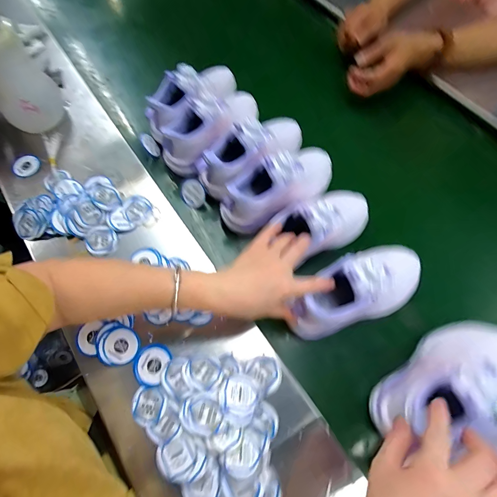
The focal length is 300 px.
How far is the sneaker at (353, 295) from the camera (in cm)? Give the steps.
Opposite edges: (293, 310), (420, 266)
Real size across the view ~ 18.0 cm
Apparent size = sqrt((420 - 293)**2 + (310 - 266)**2) = 134 px
Distance = focal length * real size / apparent size = 300 * 18.0 / 134 = 40.3 cm
